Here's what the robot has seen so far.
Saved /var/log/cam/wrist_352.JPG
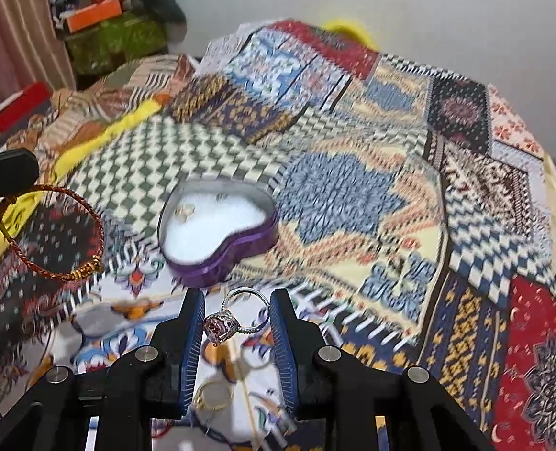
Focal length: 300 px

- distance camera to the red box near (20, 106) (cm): 74
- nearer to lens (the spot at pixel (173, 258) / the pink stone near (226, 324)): pink stone near (226, 324)
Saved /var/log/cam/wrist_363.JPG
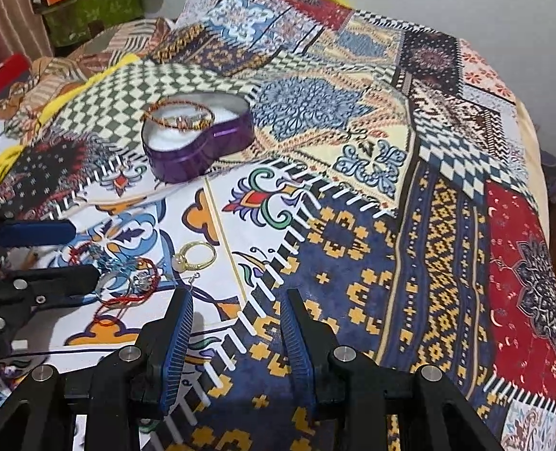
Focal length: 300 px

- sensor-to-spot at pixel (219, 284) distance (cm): 15
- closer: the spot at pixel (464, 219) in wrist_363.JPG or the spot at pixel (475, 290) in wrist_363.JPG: spot at pixel (475, 290) in wrist_363.JPG
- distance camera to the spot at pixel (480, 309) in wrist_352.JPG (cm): 20
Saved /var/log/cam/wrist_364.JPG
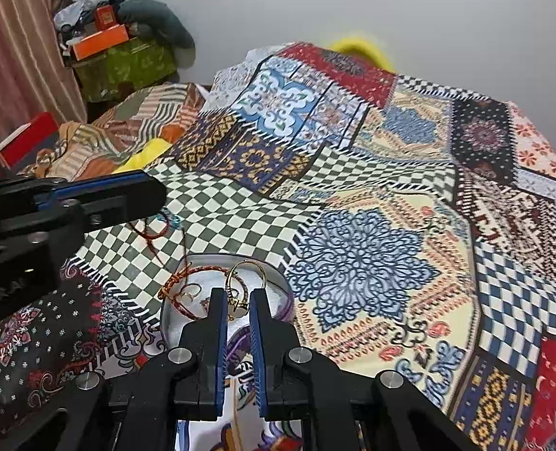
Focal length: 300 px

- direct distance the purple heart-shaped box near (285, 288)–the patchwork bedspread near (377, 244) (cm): 10
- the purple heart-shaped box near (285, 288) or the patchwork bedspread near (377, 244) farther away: patchwork bedspread
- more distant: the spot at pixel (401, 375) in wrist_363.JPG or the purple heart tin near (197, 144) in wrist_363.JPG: purple heart tin near (197, 144) in wrist_363.JPG
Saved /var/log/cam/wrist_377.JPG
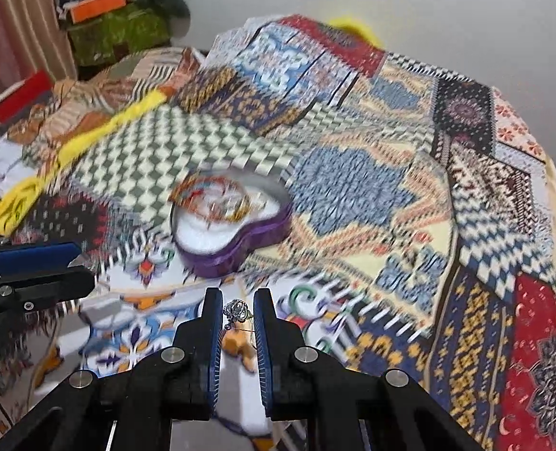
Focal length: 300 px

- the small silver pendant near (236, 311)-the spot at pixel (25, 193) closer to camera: small silver pendant near (236, 311)
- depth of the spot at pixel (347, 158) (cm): 31
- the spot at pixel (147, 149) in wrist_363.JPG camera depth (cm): 21
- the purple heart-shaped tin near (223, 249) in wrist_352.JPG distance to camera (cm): 22
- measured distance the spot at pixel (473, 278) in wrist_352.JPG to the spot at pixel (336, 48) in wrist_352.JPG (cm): 58
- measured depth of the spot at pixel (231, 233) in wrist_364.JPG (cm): 29
